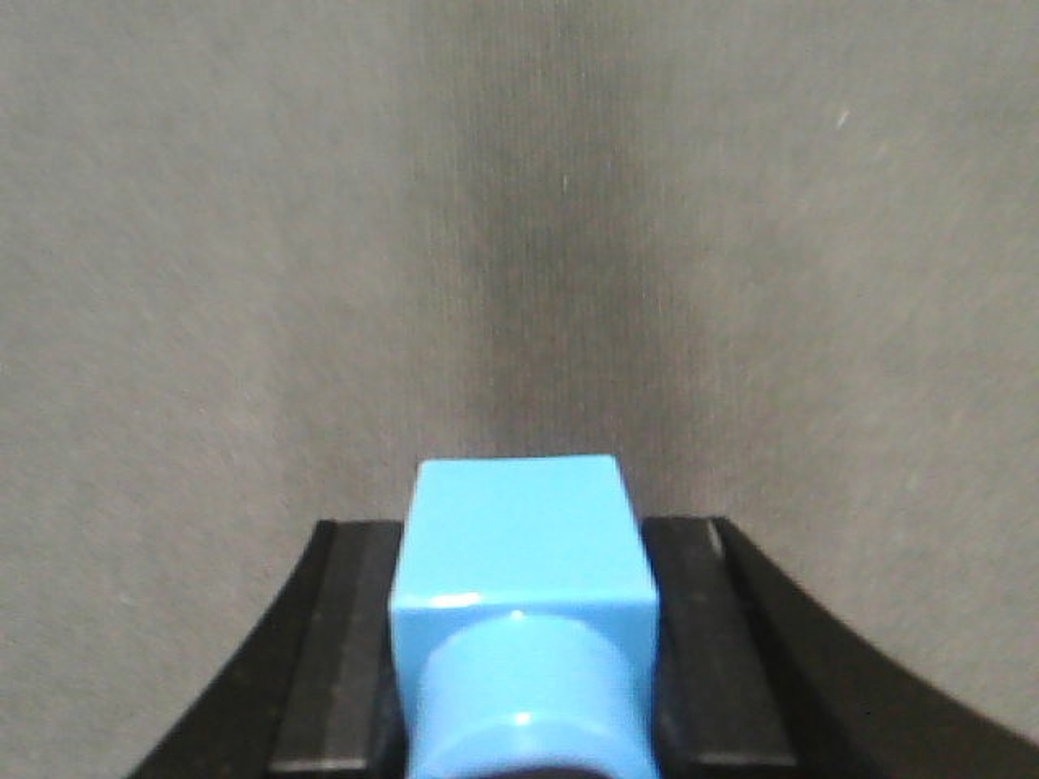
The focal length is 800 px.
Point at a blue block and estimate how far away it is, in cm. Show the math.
Position in the image: (525, 607)
Opposite edges: (390, 617), (656, 617)
Size in the image = 656 - 390 = 266 px
Real size ≈ 2.7 cm
Depth = focal length × real size / size in the image = 800 × 2.7 / 266 = 8.1 cm
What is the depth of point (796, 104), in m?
0.257
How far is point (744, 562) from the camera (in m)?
0.097
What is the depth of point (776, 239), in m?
0.252
